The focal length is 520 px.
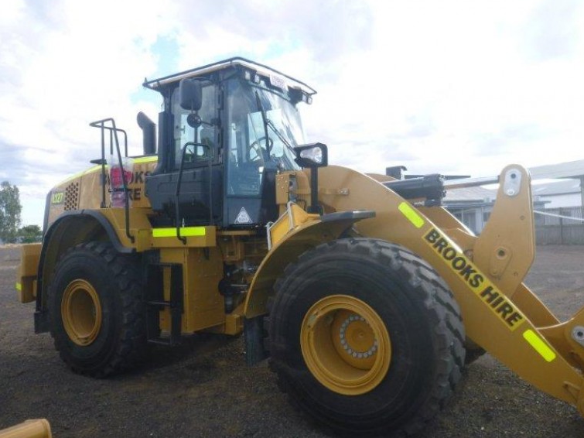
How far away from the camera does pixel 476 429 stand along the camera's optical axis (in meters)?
3.49

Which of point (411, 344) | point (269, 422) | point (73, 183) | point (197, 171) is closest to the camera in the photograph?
point (411, 344)

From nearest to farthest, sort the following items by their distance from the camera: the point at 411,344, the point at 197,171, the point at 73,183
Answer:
the point at 411,344 < the point at 197,171 < the point at 73,183

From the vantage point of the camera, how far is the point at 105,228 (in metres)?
5.08

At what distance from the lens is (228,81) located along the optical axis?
4783mm

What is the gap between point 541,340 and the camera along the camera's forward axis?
10.1 feet

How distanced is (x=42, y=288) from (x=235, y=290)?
242cm

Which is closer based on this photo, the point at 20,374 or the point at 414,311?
the point at 414,311

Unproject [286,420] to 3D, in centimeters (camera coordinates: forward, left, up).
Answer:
(374, 4, -145)

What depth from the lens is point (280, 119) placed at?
16.8ft

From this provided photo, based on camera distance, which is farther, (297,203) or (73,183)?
(73,183)

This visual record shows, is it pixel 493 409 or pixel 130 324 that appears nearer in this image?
pixel 493 409

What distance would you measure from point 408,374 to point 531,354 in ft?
2.44

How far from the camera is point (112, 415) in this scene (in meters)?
4.10

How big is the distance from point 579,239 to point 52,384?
21493mm

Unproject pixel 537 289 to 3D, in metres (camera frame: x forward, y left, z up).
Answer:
(10.06, -4.76, -1.35)

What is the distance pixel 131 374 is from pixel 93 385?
377mm

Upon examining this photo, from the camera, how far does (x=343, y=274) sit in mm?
3379

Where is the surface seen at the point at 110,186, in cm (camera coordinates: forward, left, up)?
(566, 199, 36)

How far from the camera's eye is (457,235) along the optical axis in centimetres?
406

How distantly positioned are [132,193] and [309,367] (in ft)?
9.97

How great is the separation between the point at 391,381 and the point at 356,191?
1.48 metres

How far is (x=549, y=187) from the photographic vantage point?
40.0 meters
